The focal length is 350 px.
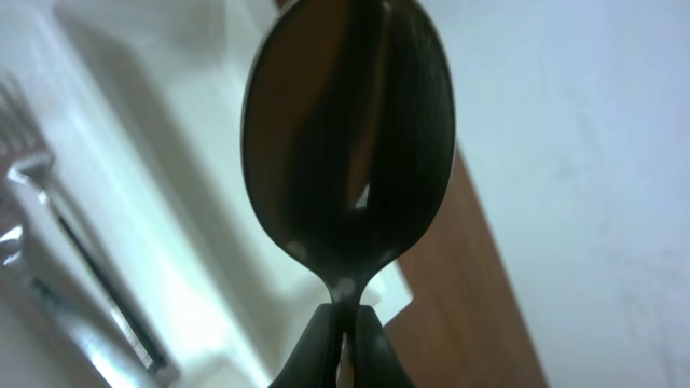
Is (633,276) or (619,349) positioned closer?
(633,276)

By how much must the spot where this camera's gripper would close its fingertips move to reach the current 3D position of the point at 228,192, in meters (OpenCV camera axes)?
(-0.082, -0.035, 0.158)

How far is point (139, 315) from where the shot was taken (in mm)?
219

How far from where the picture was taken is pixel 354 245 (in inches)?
3.59

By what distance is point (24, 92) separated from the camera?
7.75 inches

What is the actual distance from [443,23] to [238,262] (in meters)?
0.291

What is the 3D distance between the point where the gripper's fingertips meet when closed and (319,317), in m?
0.014

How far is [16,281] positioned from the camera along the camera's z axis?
19.1cm

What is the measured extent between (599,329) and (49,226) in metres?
0.484

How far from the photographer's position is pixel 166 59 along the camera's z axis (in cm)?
23.7

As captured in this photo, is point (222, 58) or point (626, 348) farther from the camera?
point (626, 348)

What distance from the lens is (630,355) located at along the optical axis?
0.350m

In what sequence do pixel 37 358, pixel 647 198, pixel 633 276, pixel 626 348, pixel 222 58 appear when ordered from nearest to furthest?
pixel 37 358 < pixel 222 58 < pixel 647 198 < pixel 633 276 < pixel 626 348

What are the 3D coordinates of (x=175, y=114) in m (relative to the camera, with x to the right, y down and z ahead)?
(-0.114, -0.053, 0.237)

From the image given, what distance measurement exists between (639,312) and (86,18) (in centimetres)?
49.1

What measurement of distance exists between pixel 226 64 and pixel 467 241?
0.296m

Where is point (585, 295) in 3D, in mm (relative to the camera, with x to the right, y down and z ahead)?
(251, 106, 357)

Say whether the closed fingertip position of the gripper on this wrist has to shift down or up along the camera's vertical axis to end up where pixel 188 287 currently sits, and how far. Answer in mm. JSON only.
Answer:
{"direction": "down", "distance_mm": 29}

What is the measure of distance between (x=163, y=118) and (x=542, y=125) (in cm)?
31.2

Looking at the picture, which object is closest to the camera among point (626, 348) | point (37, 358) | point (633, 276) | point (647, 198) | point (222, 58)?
point (37, 358)

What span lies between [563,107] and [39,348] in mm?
404

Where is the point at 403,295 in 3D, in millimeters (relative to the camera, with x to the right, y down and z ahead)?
(49, 81, 275)

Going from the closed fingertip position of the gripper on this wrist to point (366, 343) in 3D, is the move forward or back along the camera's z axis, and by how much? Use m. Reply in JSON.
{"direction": "back", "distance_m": 0.025}

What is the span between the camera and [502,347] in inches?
15.87

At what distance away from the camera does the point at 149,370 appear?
22.0 cm

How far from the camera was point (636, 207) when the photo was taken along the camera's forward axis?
286mm
